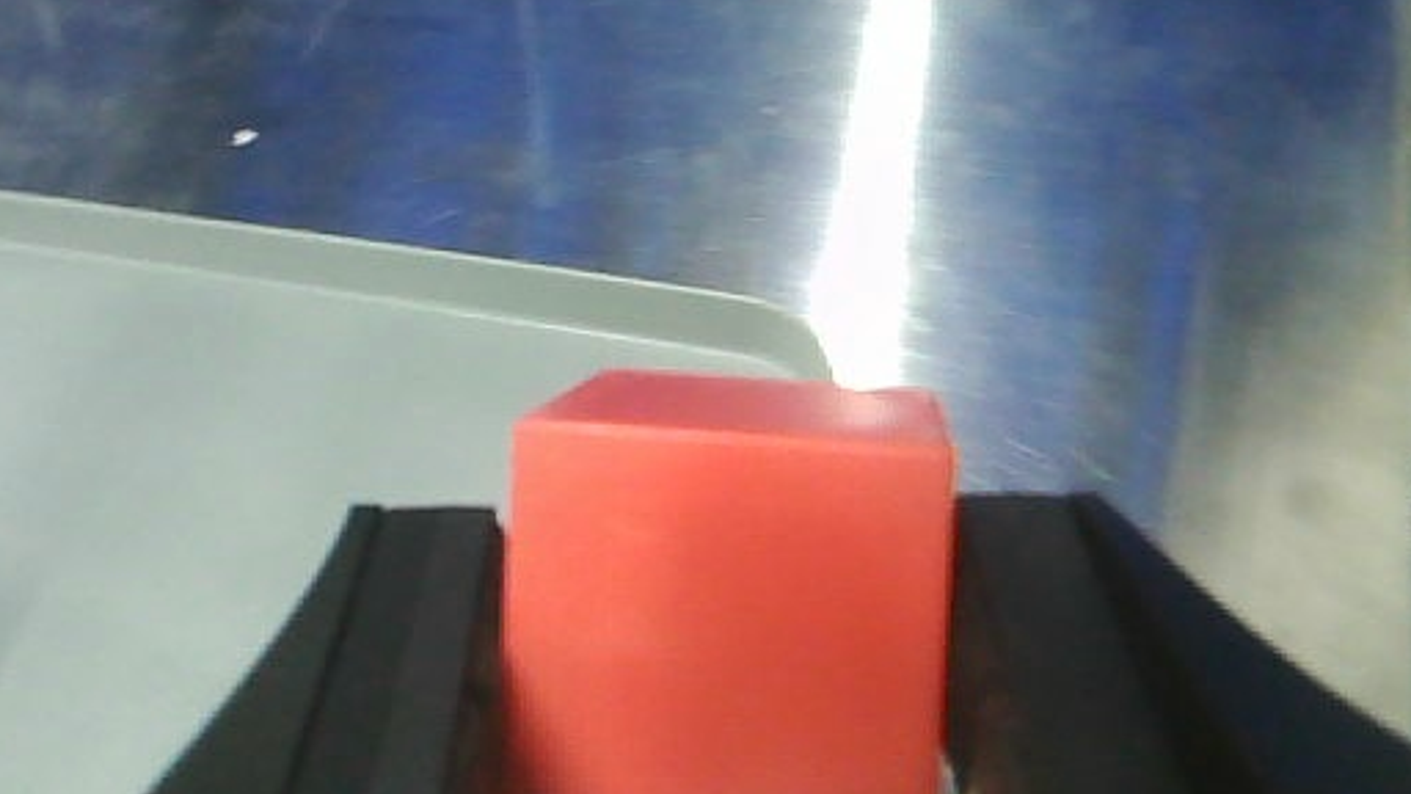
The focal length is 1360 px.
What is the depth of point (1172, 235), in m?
0.374
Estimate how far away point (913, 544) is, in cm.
10.1
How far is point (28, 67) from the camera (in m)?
0.467
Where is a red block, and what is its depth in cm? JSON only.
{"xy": [726, 585], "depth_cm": 10.2}
